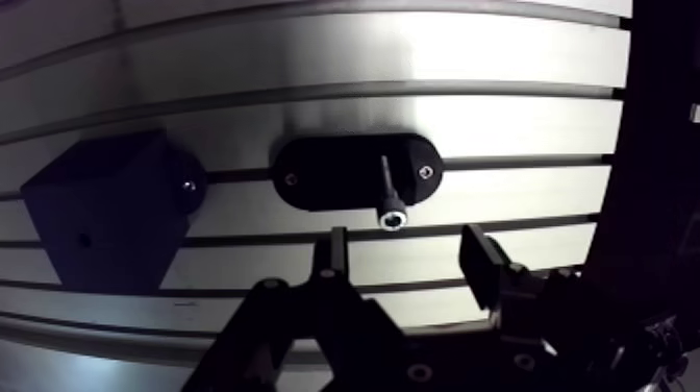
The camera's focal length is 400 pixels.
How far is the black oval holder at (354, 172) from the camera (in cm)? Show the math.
True size: about 10.3 cm
Edges: (272, 181), (441, 181)
Size in the image = 441 - 272 = 169 px
Depth = focal length * true size / size in the image = 400 * 10.3 / 169 = 24.4 cm
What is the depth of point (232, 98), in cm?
23.4
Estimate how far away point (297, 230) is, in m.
0.271
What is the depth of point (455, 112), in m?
0.230
